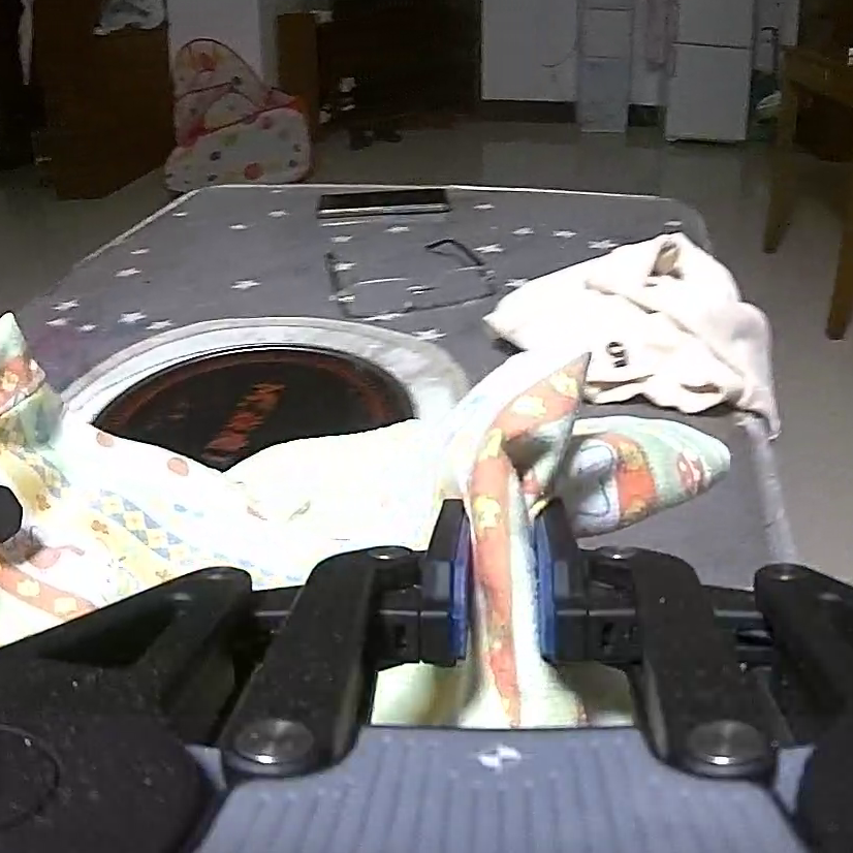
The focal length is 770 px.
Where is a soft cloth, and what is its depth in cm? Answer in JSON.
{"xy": [667, 322], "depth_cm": 56.5}
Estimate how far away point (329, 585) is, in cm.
8.6
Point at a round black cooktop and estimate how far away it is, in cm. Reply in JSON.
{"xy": [220, 407], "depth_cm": 53.1}
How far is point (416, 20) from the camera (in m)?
4.644
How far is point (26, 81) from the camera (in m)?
3.435
